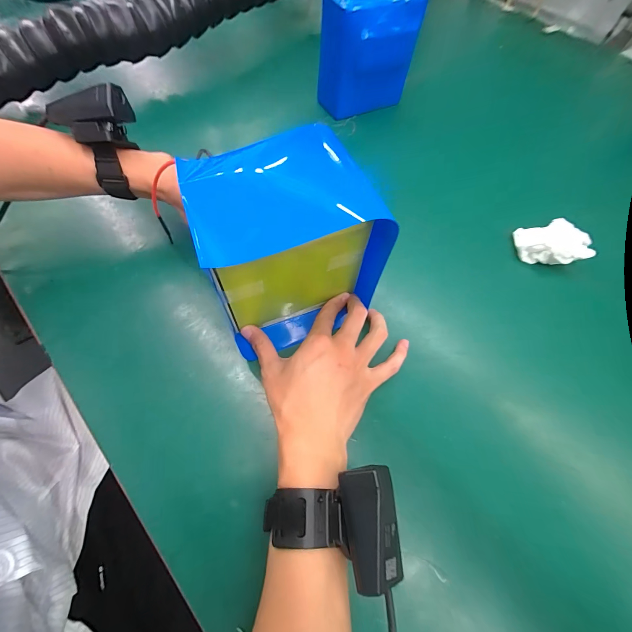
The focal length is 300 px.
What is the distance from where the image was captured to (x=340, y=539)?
204mm

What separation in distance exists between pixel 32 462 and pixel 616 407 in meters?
1.007

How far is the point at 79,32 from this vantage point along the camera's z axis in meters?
0.449

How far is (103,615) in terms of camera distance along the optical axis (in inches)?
12.51

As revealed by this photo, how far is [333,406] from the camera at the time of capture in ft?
0.840

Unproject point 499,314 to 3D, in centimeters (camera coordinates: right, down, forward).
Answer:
(48.0, -0.4, 79.0)

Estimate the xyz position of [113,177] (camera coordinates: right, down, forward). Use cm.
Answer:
(-20.4, -13.9, 30.4)

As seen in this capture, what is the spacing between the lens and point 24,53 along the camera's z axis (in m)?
0.447

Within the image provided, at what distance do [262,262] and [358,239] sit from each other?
0.281 feet

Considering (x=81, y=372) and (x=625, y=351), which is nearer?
(x=81, y=372)

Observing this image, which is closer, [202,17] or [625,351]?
[202,17]

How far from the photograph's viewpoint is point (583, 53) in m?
0.661

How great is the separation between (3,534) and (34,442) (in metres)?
0.195

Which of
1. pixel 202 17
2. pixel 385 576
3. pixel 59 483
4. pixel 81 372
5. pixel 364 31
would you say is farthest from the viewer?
pixel 202 17

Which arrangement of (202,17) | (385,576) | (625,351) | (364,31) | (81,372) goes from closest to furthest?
(385,576) → (81,372) → (364,31) → (202,17) → (625,351)

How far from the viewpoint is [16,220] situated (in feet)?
1.816

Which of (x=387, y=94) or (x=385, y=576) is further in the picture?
(x=387, y=94)

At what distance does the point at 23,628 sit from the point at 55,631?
97mm

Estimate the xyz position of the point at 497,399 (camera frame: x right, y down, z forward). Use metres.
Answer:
(0.464, 0.213, 0.769)

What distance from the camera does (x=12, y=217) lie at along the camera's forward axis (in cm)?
54.9

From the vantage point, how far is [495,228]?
76.0 centimetres

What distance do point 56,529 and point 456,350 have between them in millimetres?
862

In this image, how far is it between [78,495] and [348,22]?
0.688 meters
